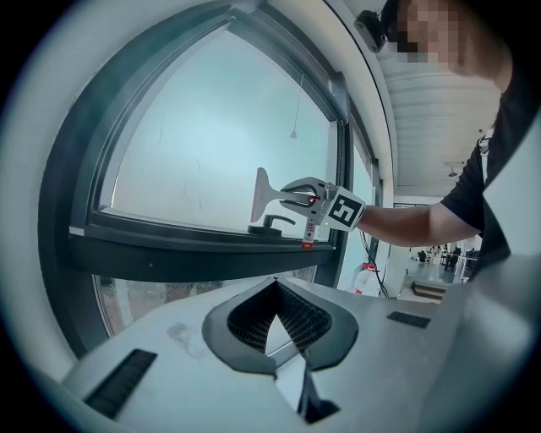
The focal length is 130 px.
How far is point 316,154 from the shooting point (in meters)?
0.56

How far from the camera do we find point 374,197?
1794mm

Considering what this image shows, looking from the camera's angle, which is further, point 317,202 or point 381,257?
point 381,257

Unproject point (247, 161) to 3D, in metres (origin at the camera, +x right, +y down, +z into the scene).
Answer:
(-0.074, -0.157, 0.350)

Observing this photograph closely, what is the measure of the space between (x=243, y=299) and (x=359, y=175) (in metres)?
1.44

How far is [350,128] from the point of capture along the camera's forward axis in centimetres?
63.4

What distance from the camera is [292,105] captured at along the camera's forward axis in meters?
0.44

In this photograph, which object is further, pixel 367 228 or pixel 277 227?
pixel 277 227

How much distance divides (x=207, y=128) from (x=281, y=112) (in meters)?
0.29

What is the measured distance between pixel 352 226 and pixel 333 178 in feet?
1.64

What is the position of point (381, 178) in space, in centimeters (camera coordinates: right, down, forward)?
(255.6, -89.8, 240.9)

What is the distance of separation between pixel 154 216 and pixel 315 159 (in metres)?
0.63

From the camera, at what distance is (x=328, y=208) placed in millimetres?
273

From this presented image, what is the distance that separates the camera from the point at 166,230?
7.46 inches

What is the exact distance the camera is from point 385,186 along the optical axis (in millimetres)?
2393

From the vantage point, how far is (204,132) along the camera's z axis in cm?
26.6

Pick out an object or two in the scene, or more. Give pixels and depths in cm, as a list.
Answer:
- dark handle (272, 223): 39.1 cm

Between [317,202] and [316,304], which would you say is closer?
[316,304]
